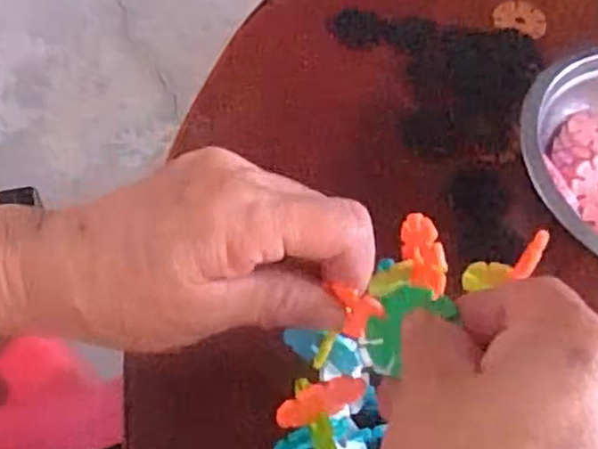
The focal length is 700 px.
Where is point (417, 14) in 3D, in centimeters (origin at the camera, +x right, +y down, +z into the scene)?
(7.1, -13.2, 44.5)

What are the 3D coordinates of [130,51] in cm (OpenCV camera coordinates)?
(-27.0, -27.6, 107.2)

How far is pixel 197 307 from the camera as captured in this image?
0.232m

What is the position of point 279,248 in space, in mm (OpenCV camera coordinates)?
(-8, 7, 229)

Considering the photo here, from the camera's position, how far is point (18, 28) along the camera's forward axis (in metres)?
1.052

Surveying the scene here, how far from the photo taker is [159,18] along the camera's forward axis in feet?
3.629

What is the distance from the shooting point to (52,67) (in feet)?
3.360

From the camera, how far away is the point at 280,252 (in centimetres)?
22.9

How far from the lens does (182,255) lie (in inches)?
8.77

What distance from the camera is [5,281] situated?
0.746ft

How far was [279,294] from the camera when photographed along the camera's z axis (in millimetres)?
244

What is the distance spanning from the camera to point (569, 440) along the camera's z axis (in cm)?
16.6

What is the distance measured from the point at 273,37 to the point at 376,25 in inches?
2.62
